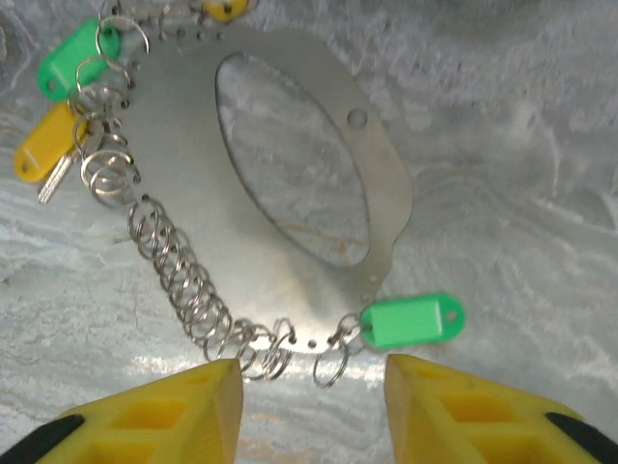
What is the depth value of the green-tagged key at (404, 323)?
A. 6.6 centimeters
B. 4.0 centimeters
C. 17.6 centimeters
D. 10.8 centimeters
Answer: C
How long is the green-tagged key at (404, 323) in reality?
A. 4.9 centimeters
B. 10.1 centimeters
Answer: A
Edge to edge, how wide is the green-tagged key at (404, 323)?
A. 8.6 centimeters
B. 2.2 centimeters
C. 4.3 centimeters
D. 17.0 centimeters
Answer: B
